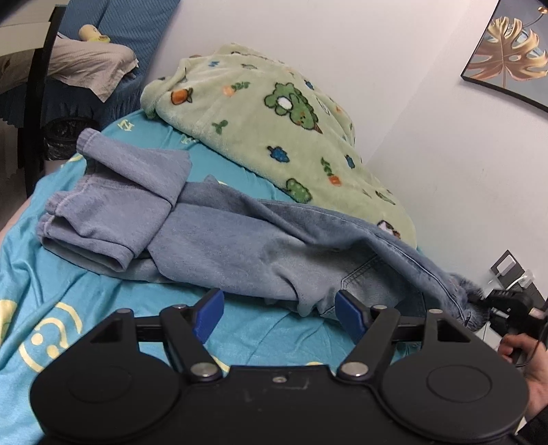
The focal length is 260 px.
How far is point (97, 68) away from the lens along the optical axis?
499 millimetres

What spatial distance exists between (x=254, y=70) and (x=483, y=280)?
93.4 cm

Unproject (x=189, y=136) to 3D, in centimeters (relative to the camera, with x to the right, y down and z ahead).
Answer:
(-22.0, -23.8, 55.7)

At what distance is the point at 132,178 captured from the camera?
0.259 meters

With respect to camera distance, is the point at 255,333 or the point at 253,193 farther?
the point at 253,193

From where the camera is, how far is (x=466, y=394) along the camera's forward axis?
40 millimetres

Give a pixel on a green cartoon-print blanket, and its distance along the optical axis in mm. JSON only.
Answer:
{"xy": [274, 120], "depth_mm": 610}

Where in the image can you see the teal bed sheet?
(51,308)

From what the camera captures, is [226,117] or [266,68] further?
[266,68]

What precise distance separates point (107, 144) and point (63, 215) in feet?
0.360

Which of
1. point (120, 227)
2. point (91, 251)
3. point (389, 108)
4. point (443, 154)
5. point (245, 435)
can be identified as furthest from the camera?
point (389, 108)

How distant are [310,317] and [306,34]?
1156 mm

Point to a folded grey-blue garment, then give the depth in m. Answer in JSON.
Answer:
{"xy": [113, 205], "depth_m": 0.240}

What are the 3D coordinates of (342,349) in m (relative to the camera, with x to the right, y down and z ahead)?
(0.083, 0.154, 0.311)

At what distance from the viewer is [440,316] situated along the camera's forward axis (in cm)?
8.4

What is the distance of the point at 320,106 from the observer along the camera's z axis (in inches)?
29.40

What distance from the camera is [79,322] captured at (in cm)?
16.5

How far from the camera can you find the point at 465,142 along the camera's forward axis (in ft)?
2.421

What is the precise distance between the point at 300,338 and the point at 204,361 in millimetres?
251

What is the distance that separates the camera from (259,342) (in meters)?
0.262
